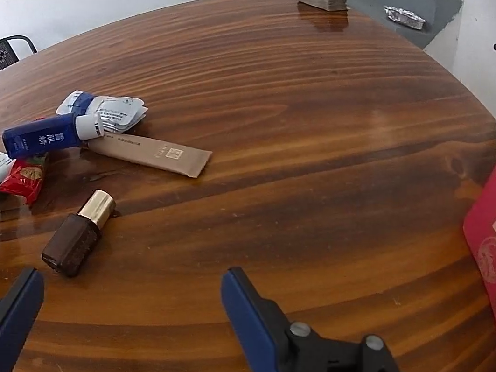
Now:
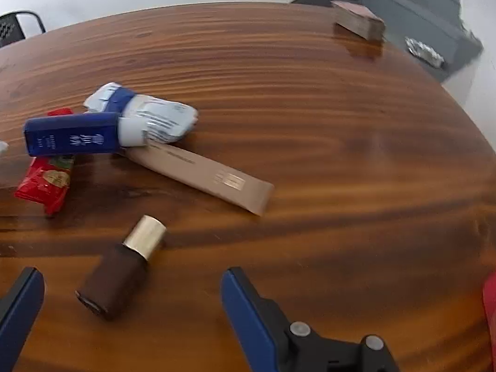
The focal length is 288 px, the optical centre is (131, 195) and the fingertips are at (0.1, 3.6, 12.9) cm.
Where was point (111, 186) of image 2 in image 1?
[78, 175]
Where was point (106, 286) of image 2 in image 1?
[61, 246]
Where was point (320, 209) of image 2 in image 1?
[259, 166]
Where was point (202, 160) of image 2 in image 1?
[147, 141]
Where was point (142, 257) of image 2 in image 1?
[92, 222]
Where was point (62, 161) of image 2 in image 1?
[36, 159]
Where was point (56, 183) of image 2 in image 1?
[31, 177]
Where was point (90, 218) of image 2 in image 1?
[59, 201]
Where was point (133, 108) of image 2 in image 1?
[93, 108]
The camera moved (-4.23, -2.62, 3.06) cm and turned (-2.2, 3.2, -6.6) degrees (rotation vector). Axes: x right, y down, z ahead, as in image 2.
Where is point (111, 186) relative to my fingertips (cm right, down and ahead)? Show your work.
In image 1: (78, 175)
Lens distortion: small
With the camera's turn undone = (78, 175) rotated by (2.2, -3.2, 6.6) degrees = (64, 157)
Parallax in x = 64 - 111 = -47 px
Pixels from centre = 64 - 131 = -67 px
Depth = (focal length · move right - pixels from centre · move ahead) / parallax = (288 · (-4.23) - (-67) · 3.06) / (-47) = (-1218.24 - (-205.02)) / (-47) = -1013.22 / (-47) = 21.6 cm
Right of the camera = (x - centre x) · depth / focal length = (111 - 131) · 21.6 / 288 = -1.5 cm
Down from the camera = (y - centre y) · depth / focal length = (186 - 195) · 21.6 / 288 = -0.7 cm
From the fingertips = (right, down, depth) - fingertips = (-1.5, -0.7, 21.6) - (0.1, 3.6, 12.9) = (-1.6, -4.3, 8.7) cm
Between the fingers? no
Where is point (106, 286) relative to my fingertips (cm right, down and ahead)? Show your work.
In image 1: (61, 246)
Lens distortion: small
With the camera's turn undone = (61, 246) rotated by (2.2, -3.2, 6.6) degrees = (39, 226)
Parallax in x = 39 - 106 = -67 px
Pixels from centre = 39 - 131 = -92 px
Depth = (focal length · move right - pixels from centre · move ahead) / parallax = (288 · (-4.23) - (-92) · 3.06) / (-67) = (-1218.24 - (-281.52)) / (-67) = -936.72 / (-67) = 14.0 cm
Right of the camera ≈ -1.3 cm
Down from the camera ≈ 4.6 cm
From the fingertips = (right, down, depth) - fingertips = (-1.3, 4.6, 14.0) - (0.1, 3.6, 12.9) = (-1.4, 1.0, 1.1) cm
Between the fingers? maybe
